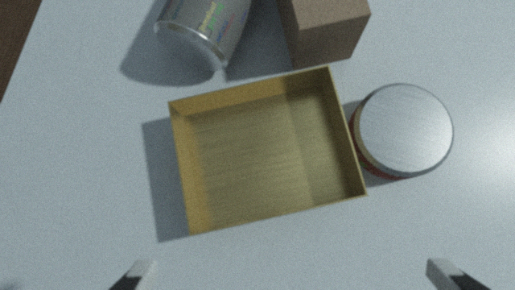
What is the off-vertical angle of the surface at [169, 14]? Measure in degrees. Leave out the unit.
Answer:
67
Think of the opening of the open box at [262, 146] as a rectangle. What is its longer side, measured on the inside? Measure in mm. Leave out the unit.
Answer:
145
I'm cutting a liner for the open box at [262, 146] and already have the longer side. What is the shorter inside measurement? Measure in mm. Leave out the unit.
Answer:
115
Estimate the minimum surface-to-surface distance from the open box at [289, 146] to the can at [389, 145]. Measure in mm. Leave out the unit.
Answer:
7
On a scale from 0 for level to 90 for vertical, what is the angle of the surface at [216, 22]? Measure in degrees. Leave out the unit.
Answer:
41
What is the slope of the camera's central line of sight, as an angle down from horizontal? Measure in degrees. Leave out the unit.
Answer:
77
